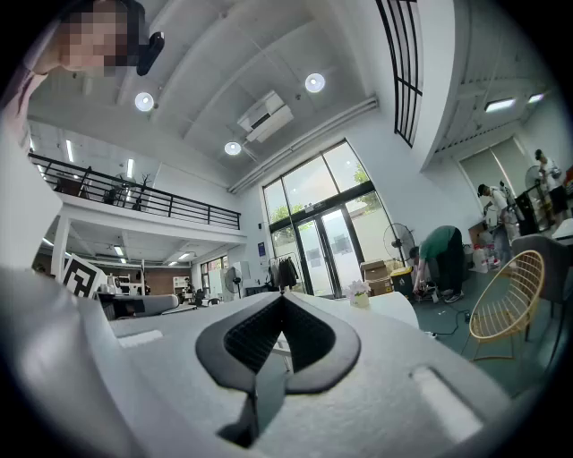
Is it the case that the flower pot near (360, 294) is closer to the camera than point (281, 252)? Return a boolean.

True

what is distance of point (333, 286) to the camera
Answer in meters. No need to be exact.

3.22 m.

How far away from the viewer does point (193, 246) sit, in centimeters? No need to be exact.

485 cm.

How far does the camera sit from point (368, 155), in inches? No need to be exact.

115 in.

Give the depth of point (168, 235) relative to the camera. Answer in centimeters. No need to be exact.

285 cm.

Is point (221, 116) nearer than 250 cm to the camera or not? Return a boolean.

False

